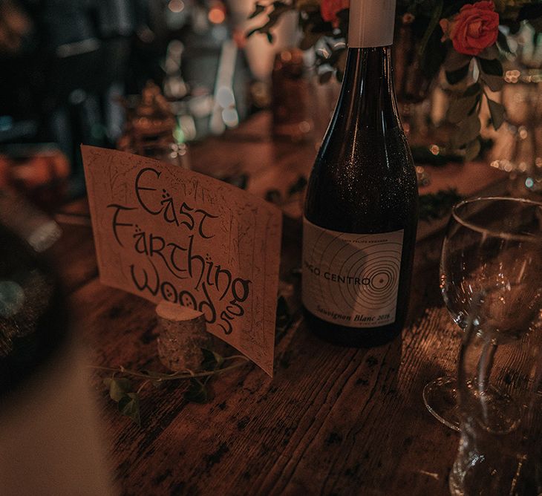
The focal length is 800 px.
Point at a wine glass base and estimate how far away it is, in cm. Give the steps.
Position in the image: (443, 401)
Opposite edges: (436, 379), (457, 431)
Apparent size = sqrt((457 - 436)^2 + (431 - 379)^2) = 56 px
Actual size: about 4.1 cm
Depth = focal length * actual size / apparent size = 800 * 4.1 / 56 = 58.6 cm
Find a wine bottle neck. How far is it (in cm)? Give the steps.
Position in the image: (368, 89)
Opposite edges: (367, 47), (369, 127)
Apparent size = sqrt((369 - 367)^2 + (127 - 47)^2) = 80 px
Actual size: about 6.0 cm
Depth = focal length * actual size / apparent size = 800 * 6.0 / 80 = 60.0 cm
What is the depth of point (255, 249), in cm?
55.2
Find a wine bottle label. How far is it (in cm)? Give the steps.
Position in the image: (351, 275)
Opposite edges: (303, 242), (396, 307)
Apparent size = sqrt((396 - 303)^2 + (307 - 242)^2) = 113 px
Actual size: about 8.4 cm
Depth = focal length * actual size / apparent size = 800 * 8.4 / 113 = 59.5 cm
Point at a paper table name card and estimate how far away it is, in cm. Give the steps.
Position in the image: (188, 244)
Opposite edges: (82, 151), (273, 315)
Apparent size = sqrt((273 - 82)^2 + (315 - 151)^2) = 252 px
Actual size: about 18.6 cm
Depth = focal length * actual size / apparent size = 800 * 18.6 / 252 = 59.0 cm
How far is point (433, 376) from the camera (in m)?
0.602
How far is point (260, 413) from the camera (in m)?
0.568
